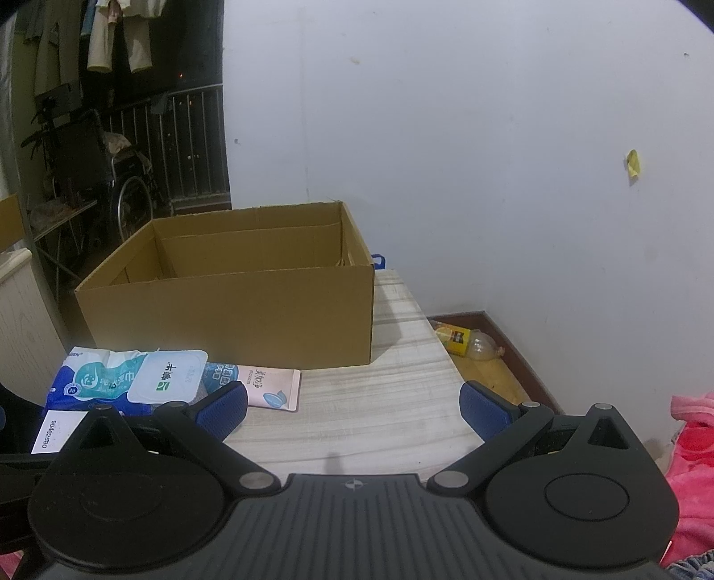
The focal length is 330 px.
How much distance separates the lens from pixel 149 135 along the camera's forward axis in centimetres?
169.4

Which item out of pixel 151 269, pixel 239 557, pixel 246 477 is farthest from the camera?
pixel 151 269

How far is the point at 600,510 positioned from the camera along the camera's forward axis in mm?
37

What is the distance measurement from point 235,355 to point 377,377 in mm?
145

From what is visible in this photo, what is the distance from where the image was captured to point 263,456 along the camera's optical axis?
0.24 meters

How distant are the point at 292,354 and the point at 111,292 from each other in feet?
0.65

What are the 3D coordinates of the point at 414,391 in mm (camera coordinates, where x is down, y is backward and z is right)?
(86, -308, 59)

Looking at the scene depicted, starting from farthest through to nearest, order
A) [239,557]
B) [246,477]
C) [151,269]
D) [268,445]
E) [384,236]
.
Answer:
1. [384,236]
2. [151,269]
3. [268,445]
4. [246,477]
5. [239,557]

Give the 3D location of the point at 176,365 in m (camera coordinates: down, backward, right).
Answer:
(0.054, -0.252, -0.152)

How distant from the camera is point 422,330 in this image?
1.288 ft

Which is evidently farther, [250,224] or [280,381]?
[250,224]

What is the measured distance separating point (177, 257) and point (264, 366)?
258 millimetres

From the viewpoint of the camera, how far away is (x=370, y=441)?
259mm

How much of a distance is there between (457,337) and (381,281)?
0.57m

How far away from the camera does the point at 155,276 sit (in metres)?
0.42

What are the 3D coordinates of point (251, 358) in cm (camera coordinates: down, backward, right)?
(5.5, -31.6, -10.2)

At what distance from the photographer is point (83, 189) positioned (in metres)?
1.14

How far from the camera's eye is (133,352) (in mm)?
291

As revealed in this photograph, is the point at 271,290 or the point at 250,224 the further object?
the point at 250,224

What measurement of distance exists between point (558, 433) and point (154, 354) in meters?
0.31

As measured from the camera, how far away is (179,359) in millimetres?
260

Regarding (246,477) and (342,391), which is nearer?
(246,477)
